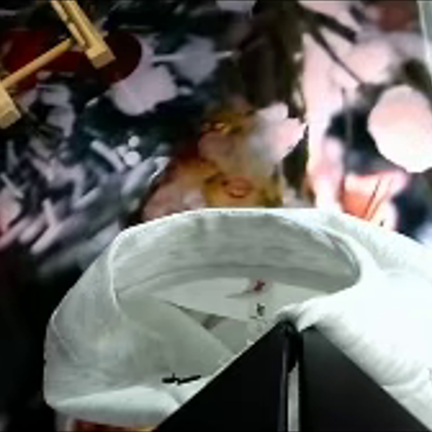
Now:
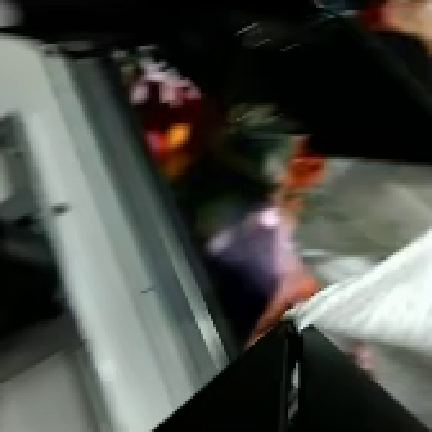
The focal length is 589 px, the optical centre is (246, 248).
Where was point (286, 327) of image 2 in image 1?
on the gripper
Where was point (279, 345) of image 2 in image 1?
on the gripper
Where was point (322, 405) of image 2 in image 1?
on the gripper
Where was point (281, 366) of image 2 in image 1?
on the gripper
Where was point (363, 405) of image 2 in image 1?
on the gripper
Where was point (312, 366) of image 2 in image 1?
on the gripper
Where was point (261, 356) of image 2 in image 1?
on the gripper
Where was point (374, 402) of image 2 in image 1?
on the gripper
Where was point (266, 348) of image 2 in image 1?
on the gripper
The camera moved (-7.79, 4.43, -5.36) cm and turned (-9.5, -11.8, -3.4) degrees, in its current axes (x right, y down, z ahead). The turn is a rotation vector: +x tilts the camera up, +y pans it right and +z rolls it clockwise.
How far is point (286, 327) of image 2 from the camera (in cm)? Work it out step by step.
Match in image 1: it moves with the camera, so can't triangulate
Estimated depth ≈ 15.7 cm
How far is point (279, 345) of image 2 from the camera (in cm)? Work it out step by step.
Match in image 1: it moves with the camera, so can't triangulate
Estimated depth ≈ 14.4 cm
